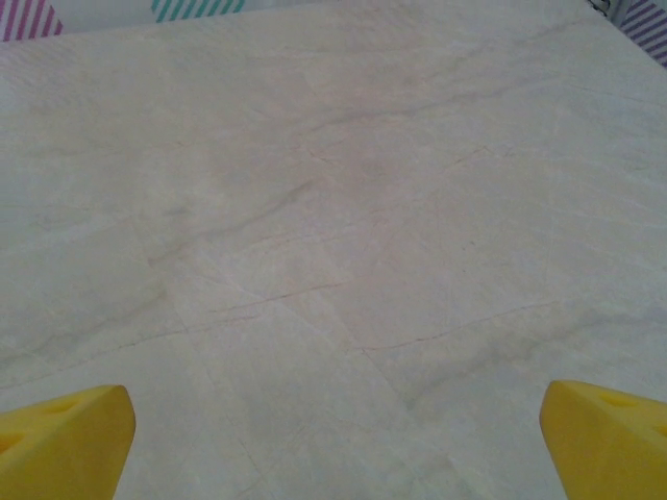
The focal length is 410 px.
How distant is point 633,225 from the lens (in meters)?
0.192

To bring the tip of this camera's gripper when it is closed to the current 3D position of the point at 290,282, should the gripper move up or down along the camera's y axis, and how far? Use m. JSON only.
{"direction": "up", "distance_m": 0.021}

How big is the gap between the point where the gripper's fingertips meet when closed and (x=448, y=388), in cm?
7.6

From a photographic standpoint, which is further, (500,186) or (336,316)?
(500,186)

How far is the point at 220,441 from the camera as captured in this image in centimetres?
14.8

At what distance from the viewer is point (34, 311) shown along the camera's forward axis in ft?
0.621

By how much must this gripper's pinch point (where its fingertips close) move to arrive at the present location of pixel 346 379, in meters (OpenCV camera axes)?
(0.005, 0.014, 0.065)

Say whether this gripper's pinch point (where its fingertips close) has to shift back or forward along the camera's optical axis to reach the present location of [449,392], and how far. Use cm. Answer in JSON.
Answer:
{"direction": "forward", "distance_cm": 5.9}

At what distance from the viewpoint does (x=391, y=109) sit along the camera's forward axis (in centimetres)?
26.4

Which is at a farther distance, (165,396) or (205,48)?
(205,48)

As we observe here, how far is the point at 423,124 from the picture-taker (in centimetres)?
25.2

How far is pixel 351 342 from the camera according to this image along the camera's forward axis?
6.59 inches

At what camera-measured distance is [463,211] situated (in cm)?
20.6

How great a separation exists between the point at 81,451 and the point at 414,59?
0.308 metres

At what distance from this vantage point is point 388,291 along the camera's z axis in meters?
0.181

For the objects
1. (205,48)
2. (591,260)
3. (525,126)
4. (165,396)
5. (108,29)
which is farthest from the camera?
(108,29)

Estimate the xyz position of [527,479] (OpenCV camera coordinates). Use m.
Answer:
(0.065, 0.075, 0.132)

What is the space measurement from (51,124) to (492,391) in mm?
325

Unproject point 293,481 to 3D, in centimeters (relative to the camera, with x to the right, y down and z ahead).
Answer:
(-1.2, 7.8, 13.8)

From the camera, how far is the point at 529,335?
0.163m

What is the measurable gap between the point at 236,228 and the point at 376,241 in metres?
0.072

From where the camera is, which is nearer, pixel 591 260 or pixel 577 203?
pixel 591 260

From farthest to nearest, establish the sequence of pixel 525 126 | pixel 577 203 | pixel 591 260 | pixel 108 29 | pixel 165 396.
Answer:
1. pixel 108 29
2. pixel 525 126
3. pixel 577 203
4. pixel 591 260
5. pixel 165 396

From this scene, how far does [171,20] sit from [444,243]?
359mm

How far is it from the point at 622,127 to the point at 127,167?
295 millimetres

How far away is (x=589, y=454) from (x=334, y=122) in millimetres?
225

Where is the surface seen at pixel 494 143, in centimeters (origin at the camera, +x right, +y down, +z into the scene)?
(9.6, -6.3, 23.6)
